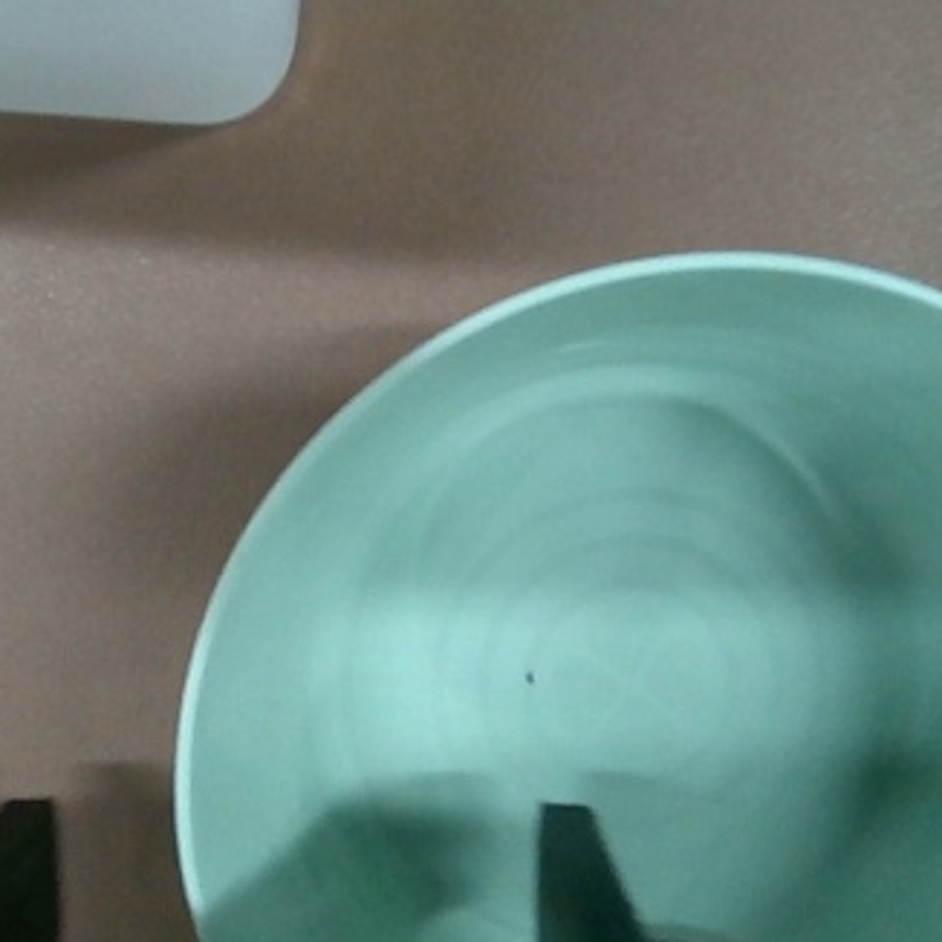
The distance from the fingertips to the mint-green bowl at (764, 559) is 8.5 cm.
